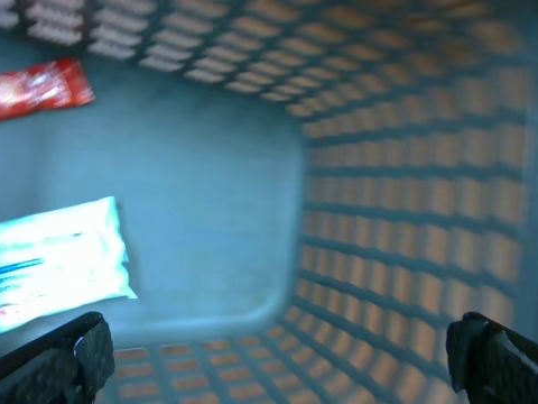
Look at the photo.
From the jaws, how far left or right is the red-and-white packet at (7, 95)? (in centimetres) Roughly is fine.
Something like 19 cm to the left.
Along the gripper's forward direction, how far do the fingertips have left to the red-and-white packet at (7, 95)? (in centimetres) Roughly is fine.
18 cm or so.
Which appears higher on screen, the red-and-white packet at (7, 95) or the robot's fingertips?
In the frame, the red-and-white packet at (7, 95) appears higher than the robot's fingertips.
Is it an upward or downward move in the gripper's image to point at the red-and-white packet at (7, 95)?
Go up to aim at the red-and-white packet at (7, 95).
